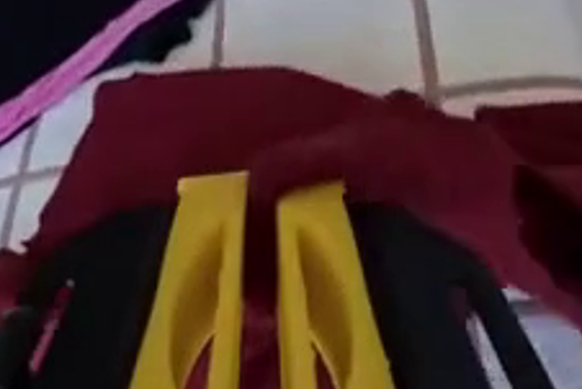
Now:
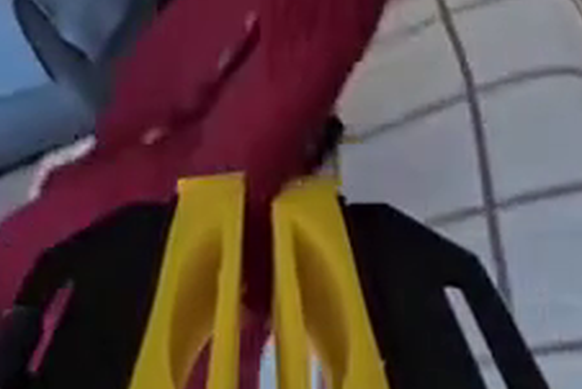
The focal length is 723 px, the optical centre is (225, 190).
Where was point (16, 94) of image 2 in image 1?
out of view
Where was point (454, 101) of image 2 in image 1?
out of view
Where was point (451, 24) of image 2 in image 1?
out of view
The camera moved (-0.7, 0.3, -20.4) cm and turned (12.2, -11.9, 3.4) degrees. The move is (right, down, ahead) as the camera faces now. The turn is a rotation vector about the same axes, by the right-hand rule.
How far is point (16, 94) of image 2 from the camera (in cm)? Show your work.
Match in image 1: out of view, so can't triangulate
Depth ≈ 211.4 cm
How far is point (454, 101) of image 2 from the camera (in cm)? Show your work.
Match in image 1: out of view, so can't triangulate
Depth ≈ 81.3 cm
